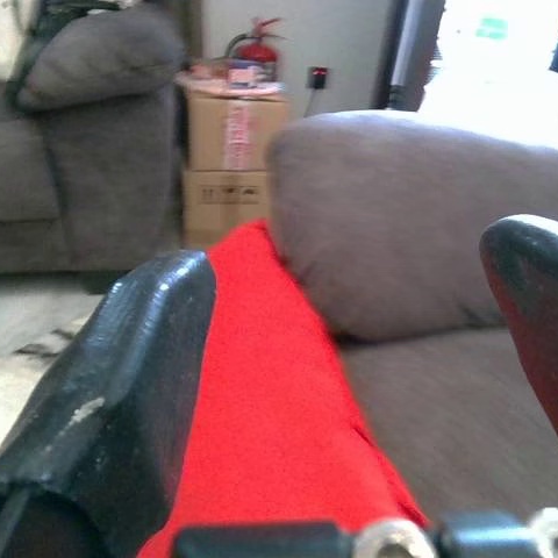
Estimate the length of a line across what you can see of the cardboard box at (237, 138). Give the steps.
Actual size ~ 16.7 cm
Edge pixels: (237, 99), (237, 170)
Apparent size = 170 - 99 = 71 px
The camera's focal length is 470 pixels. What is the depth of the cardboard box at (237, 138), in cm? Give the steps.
Depth = focal length * actual size / apparent size = 470 * 16.7 / 71 = 110.5 cm
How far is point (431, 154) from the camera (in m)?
0.451
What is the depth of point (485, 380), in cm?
38.0
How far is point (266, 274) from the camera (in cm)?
41.8
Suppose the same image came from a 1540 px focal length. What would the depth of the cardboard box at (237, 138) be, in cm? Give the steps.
Depth = focal length * actual size / apparent size = 1540 * 16.7 / 71 = 362.2 cm
